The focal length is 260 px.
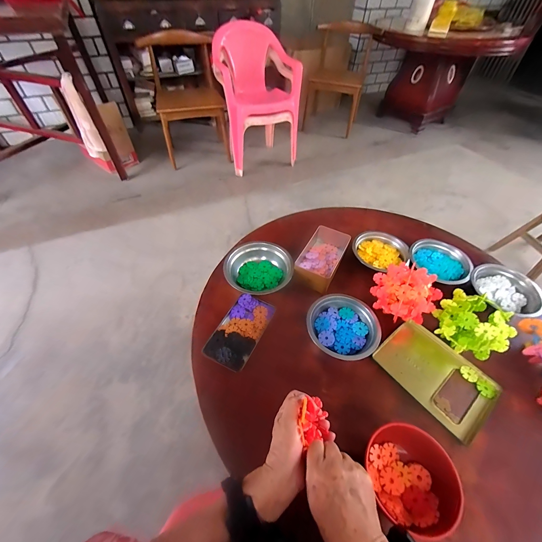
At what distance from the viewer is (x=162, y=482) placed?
77.1cm

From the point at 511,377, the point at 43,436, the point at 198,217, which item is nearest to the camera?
the point at 511,377

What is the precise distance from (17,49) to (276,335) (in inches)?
94.22

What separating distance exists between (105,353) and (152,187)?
1175mm

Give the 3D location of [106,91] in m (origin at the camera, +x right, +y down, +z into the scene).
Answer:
(-1.206, -1.311, 1.870)

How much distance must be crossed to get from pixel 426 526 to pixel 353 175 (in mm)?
1871

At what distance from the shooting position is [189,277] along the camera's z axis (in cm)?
126.9

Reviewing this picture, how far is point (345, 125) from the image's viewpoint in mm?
2126

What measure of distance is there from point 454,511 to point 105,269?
1.434 meters

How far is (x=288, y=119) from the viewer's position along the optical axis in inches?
64.24

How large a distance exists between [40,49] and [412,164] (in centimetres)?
255.2

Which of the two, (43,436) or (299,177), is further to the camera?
(299,177)

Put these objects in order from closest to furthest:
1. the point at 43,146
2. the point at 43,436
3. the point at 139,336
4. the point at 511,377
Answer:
the point at 511,377 < the point at 43,436 < the point at 139,336 < the point at 43,146

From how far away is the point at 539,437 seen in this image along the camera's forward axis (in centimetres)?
42.5

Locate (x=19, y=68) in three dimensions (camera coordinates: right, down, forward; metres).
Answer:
(-1.488, -1.198, 1.513)

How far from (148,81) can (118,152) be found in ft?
2.231

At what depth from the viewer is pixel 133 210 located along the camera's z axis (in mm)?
1613

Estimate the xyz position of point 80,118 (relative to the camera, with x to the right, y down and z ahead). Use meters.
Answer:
(-1.050, -0.838, 1.410)

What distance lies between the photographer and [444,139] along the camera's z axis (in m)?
2.094

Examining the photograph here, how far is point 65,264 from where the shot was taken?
1250 mm

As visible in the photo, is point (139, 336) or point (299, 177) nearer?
point (139, 336)

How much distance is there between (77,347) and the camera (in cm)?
102.2

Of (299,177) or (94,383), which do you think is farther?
(299,177)
